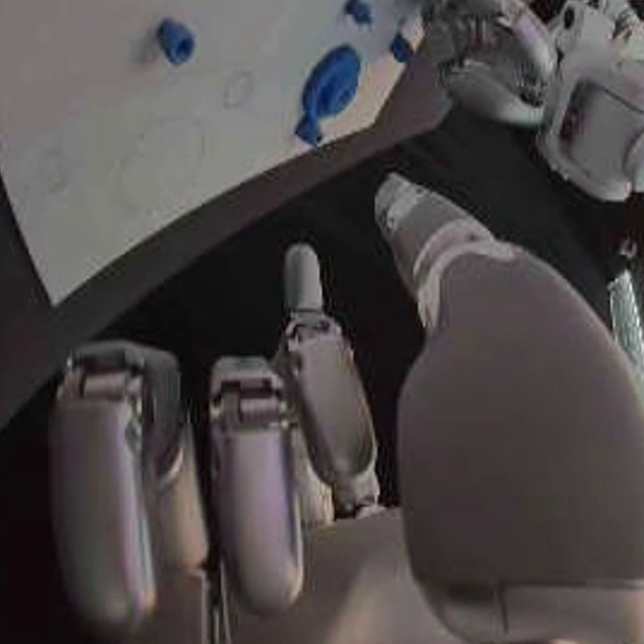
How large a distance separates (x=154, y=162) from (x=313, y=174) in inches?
10.31

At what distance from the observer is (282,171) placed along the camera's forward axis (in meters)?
0.344

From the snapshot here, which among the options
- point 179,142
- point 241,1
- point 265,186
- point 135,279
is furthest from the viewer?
point 265,186

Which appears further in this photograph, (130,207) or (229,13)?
(130,207)

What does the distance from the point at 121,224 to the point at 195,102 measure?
0.256 feet

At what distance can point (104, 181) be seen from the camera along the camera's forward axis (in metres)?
0.155

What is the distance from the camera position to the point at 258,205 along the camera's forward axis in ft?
1.166

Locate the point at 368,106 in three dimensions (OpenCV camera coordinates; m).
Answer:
(0.050, -0.210, 0.359)

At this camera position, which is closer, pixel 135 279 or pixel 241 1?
pixel 241 1

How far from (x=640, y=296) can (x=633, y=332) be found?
0.349 metres

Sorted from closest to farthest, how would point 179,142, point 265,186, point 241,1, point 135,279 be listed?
point 241,1
point 179,142
point 135,279
point 265,186

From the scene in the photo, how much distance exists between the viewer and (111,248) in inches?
7.72

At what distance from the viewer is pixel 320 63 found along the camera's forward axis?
8.94 inches

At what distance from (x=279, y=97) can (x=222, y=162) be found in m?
0.059

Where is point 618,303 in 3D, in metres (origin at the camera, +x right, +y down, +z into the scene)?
(2.259, -0.123, 1.793)

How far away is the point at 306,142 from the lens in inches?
12.28

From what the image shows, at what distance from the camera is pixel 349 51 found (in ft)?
0.755

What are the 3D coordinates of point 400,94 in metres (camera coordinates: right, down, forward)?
(0.104, -0.265, 0.416)

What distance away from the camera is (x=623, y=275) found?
6.046ft

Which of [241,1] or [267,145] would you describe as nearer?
[241,1]

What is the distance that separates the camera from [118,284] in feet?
0.787

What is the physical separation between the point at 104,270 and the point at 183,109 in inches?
4.47

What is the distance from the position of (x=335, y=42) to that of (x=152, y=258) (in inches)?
7.98
